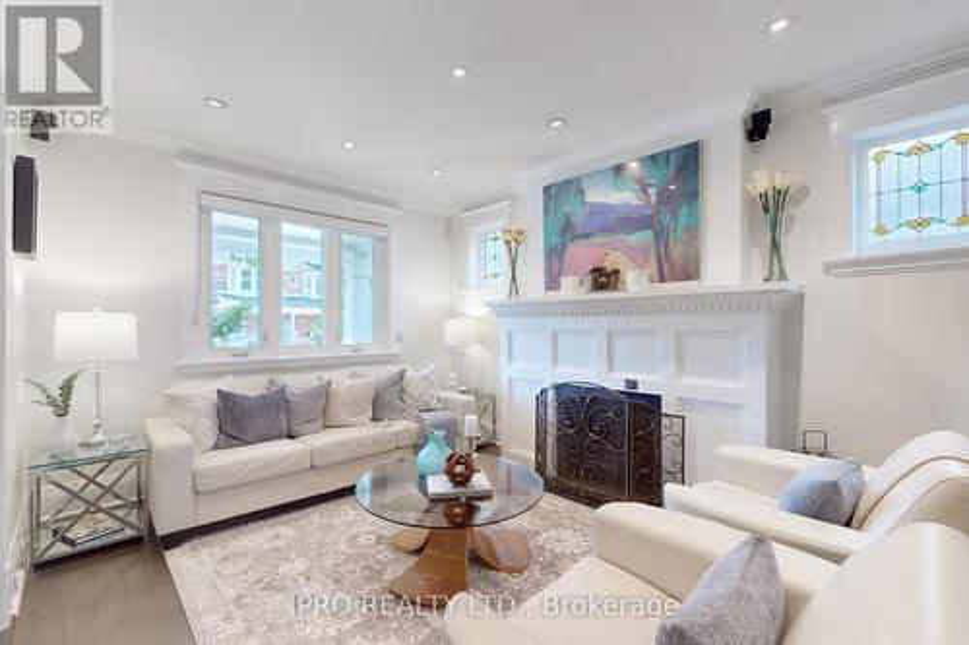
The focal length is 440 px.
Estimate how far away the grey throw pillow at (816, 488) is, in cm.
157.6
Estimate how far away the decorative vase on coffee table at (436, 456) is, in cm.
241.0
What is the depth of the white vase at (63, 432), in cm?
259.4
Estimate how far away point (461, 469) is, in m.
2.17
